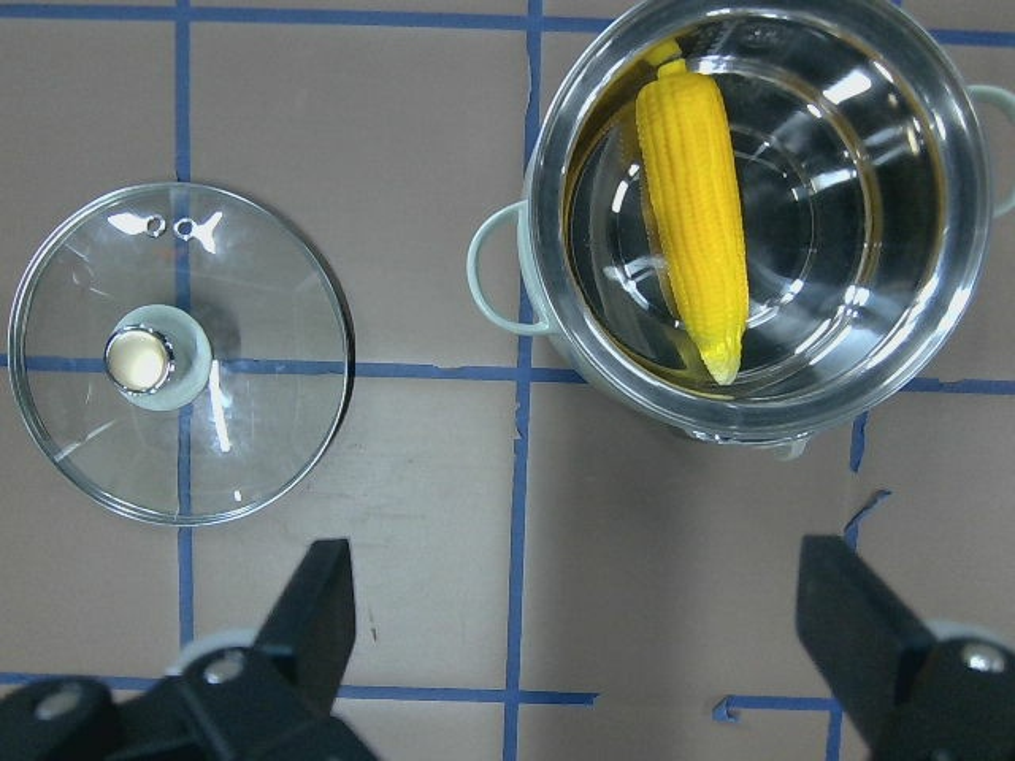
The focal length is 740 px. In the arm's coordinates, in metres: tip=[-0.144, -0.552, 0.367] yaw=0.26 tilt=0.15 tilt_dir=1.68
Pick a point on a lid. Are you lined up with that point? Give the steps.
Lid: pixel (180, 373)
Spot straight below the gripper: (538, 401)
Error right in the picture ≈ -0.229 m
Error up in the picture ≈ 0.026 m
Picture right, in the arm's axes = (cos(yaw), sin(yaw)) = (cos(0.26), sin(0.26)) = (0.966, 0.257)
Picture up, in the arm's axes = (-sin(yaw), cos(yaw)) = (-0.257, 0.966)
Move = error right * picture right + error up * picture up = -0.229 * (0.966, 0.257) + 0.026 * (-0.257, 0.966) = (-0.228, -0.034) m
Target = tip + move = (-0.144, -0.552) + (-0.228, -0.034) = (-0.372, -0.586) m
Distance to move = sqrt((-0.228)^2 + (-0.034)^2) = 0.231 m
Lined up (within 0.02 m)? 0.231 >= 0.02, so no
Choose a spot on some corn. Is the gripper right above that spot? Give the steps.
Corn: pixel (698, 238)
Spot straight below the gripper: (538, 401)
Error right in the picture ≈ 0.090 m
Error up in the picture ≈ 0.100 m
Picture right, in the arm's axes = (cos(yaw), sin(yaw)) = (cos(0.26), sin(0.26)) = (0.966, 0.257)
Picture up, in the arm's axes = (-sin(yaw), cos(yaw)) = (-0.257, 0.966)
Move = error right * picture right + error up * picture up = 0.090 * (0.966, 0.257) + 0.100 * (-0.257, 0.966) = (0.061, 0.120) m
Target = tip + move = (-0.144, -0.552) + (0.061, 0.120) = (-0.083, -0.432) m
Distance to move = sqrt(0.061^2 + 0.120^2) = 0.135 m
Lined up (within 0.02 m)? 0.135 >= 0.02, so no
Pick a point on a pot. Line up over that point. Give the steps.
Pot: pixel (540, 254)
Spot straight below the gripper: (538, 401)
Error right in the picture ≈ -0.001 m
Error up in the picture ≈ 0.089 m
Picture right, in the arm's axes = (cos(yaw), sin(yaw)) = (cos(0.26), sin(0.26)) = (0.966, 0.257)
Picture up, in the arm's axes = (-sin(yaw), cos(yaw)) = (-0.257, 0.966)
Move = error right * picture right + error up * picture up = -0.001 * (0.966, 0.257) + 0.089 * (-0.257, 0.966) = (-0.024, 0.086) m
Target = tip + move = (-0.144, -0.552) + (-0.024, 0.086) = (-0.168, -0.466) m
Distance to move = sqrt((-0.024)^2 + 0.086^2) = 0.089 m
Lined up already (within 0.02 m)? 0.089 >= 0.02, so no
